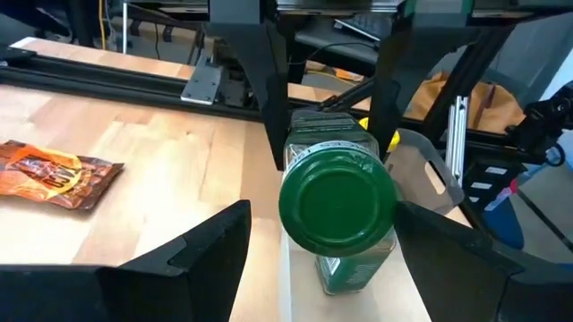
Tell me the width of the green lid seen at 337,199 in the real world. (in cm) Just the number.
4.3
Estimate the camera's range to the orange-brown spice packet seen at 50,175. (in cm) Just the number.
30.3
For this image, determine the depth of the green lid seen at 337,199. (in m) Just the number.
0.106
